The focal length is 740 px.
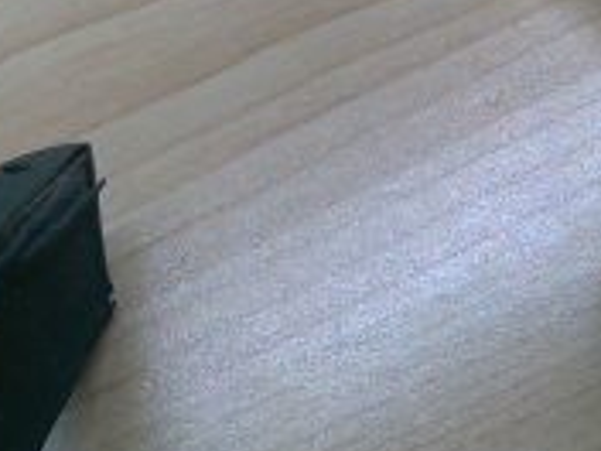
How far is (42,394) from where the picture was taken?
0.261 ft

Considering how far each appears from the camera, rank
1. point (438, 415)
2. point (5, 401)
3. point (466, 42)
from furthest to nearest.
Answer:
point (466, 42), point (438, 415), point (5, 401)

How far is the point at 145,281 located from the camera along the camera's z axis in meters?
0.106

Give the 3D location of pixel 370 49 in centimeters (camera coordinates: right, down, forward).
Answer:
(1.2, -2.9, 12.1)

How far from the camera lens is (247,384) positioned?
100mm

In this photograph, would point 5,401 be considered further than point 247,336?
No

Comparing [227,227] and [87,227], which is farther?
[227,227]

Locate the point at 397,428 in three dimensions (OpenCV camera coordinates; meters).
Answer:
(0.013, 0.027, 0.098)

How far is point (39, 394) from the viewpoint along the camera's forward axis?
78 millimetres

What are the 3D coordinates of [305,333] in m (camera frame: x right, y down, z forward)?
(0.001, 0.015, 0.103)

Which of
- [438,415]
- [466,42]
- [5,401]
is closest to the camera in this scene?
[5,401]

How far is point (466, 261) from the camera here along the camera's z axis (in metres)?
0.106

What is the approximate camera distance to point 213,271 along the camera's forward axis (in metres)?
0.107

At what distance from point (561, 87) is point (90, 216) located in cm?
7.6

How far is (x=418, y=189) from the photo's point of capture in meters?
0.111

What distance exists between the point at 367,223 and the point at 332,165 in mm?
11

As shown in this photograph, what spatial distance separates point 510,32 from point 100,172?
0.231ft

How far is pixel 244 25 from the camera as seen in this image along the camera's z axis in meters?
0.123

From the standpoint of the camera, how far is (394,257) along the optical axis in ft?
0.350

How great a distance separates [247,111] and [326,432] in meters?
0.050

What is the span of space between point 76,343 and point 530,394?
59 mm

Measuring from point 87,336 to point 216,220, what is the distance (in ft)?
0.088

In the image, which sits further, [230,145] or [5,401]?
[230,145]
